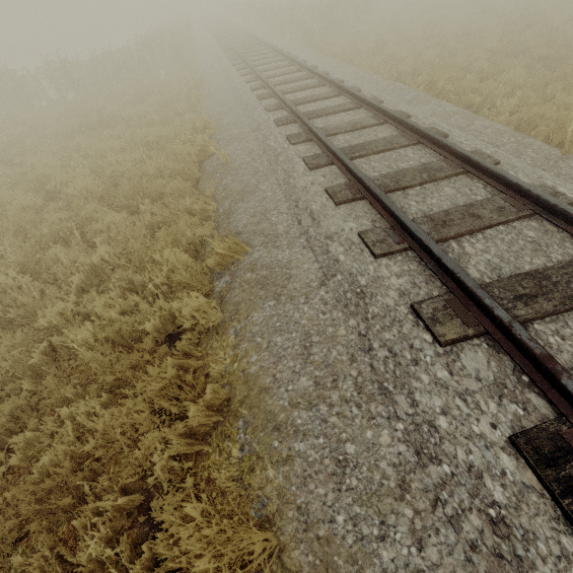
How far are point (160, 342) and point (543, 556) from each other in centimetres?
375

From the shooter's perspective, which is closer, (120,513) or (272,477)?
(272,477)

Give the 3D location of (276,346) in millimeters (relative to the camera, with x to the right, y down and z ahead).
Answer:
(-95, 573, 3034)

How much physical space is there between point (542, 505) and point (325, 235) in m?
3.04

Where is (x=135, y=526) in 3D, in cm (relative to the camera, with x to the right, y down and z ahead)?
(-123, 195, 261)

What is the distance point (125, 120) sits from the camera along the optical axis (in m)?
10.6

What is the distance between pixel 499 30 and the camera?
11.5m

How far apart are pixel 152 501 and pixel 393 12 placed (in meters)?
26.5

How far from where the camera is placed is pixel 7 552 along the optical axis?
8.29ft

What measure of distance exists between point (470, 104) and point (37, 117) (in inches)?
584

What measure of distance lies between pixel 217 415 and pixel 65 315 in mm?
2541

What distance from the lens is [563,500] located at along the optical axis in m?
1.79

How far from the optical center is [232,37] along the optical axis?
20.1 metres

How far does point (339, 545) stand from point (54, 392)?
10.2 feet

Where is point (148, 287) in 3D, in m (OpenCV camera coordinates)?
(-1.86, 0.01, 4.24)

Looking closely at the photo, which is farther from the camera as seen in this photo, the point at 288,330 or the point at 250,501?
the point at 288,330

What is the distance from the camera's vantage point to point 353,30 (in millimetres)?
15927

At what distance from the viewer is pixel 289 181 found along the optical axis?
5192 mm

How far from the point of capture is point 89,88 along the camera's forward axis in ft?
50.4

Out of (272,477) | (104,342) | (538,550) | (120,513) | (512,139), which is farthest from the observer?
(512,139)

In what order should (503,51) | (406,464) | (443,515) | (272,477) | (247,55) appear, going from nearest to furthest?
(443,515)
(406,464)
(272,477)
(503,51)
(247,55)

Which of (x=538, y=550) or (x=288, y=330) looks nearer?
(x=538, y=550)
